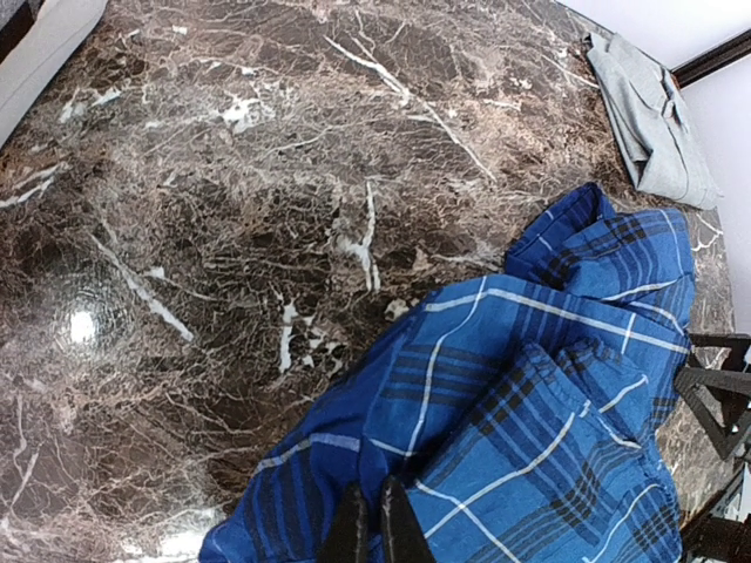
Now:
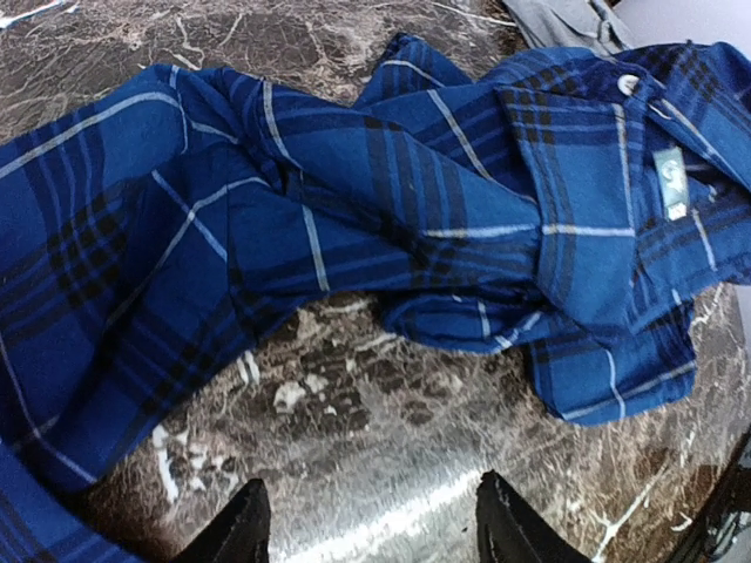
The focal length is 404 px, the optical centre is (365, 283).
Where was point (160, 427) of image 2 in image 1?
[292, 306]
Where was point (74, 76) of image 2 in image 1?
[270, 26]
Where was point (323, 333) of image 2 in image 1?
[430, 271]
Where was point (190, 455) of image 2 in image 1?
[310, 335]
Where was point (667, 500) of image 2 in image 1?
hidden
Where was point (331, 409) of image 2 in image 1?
hidden
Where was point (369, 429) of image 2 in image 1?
hidden
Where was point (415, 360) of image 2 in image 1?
hidden
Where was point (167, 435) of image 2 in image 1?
[296, 314]
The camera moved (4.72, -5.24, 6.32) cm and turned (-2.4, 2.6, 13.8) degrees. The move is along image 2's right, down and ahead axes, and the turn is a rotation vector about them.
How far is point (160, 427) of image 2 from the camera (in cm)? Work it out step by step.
In image 1: (292, 306)
Lens distortion: too large to triangulate
Estimated depth: about 16.3 cm
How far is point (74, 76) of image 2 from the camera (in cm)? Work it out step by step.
In image 1: (270, 26)
Lens distortion: too large to triangulate
Estimated depth: about 17.2 cm
